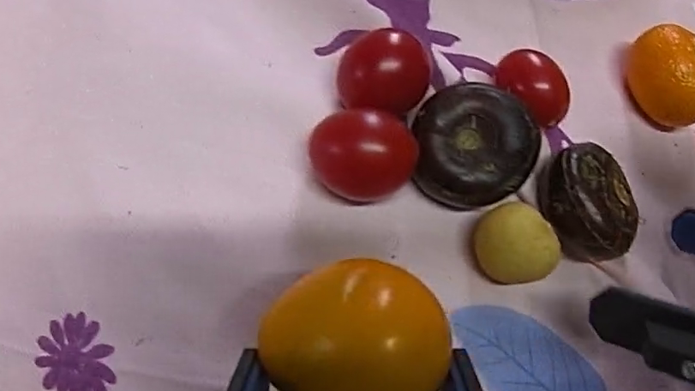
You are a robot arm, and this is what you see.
Would shoving the separate mandarin at x=674, y=71 leftward bring it closer to the middle of the picture?
yes

After applying np.flipud to the image, which would appear higher, the separate mandarin at x=674, y=71 or the orange-yellow tomato at x=354, y=342?
the orange-yellow tomato

If this image were a map with north pointing up, which of the separate mandarin at x=674, y=71 or the small pale yellow fruit at x=516, y=245 would lie further north?
the separate mandarin

Suppose a depth-based mist overlay is applied to the picture. Which of the orange-yellow tomato at x=354, y=342 or the small pale yellow fruit at x=516, y=245 would be hidden more by the mist?
the small pale yellow fruit

Should a rope on the separate mandarin at x=674, y=71 be pulled leftwards to centre it in the frame?
yes

Would a block dropped immediately to the image-left of the small pale yellow fruit at x=516, y=245 crowd the space between the small pale yellow fruit at x=516, y=245 and the orange-yellow tomato at x=354, y=342?
yes

